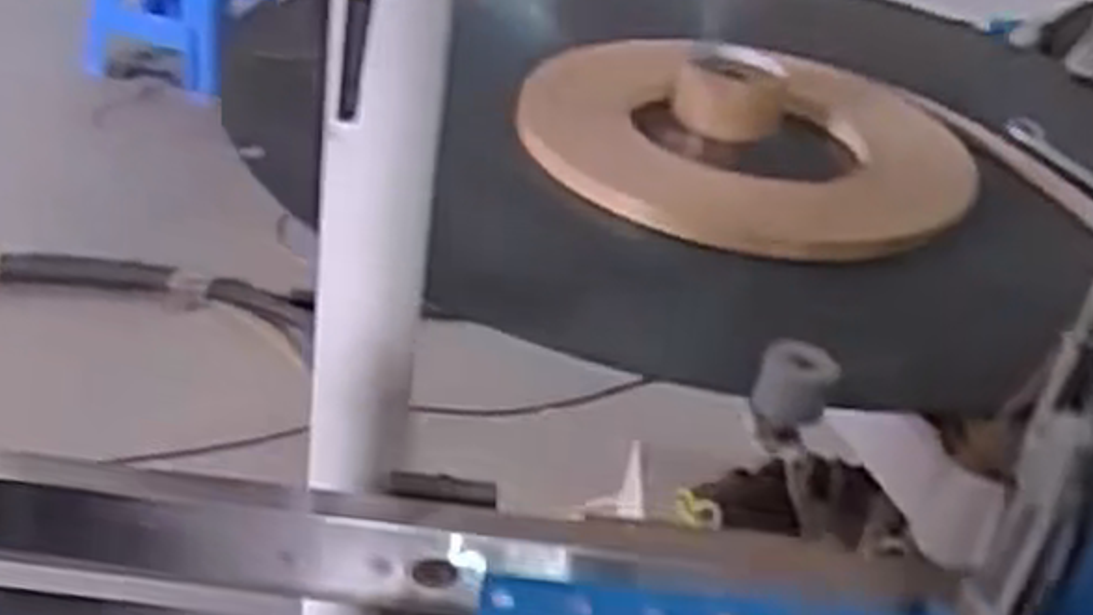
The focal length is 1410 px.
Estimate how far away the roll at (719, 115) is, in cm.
107.9
